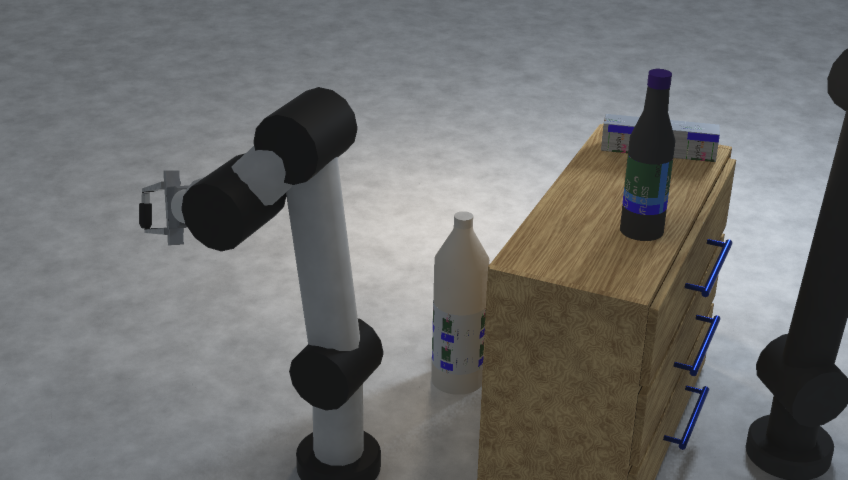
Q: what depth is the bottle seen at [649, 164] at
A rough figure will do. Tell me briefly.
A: Estimated at 1.6 m.
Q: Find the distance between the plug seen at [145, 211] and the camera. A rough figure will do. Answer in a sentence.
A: The depth is 1.8 m.
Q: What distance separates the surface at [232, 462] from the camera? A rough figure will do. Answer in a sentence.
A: That's 1.9 m.
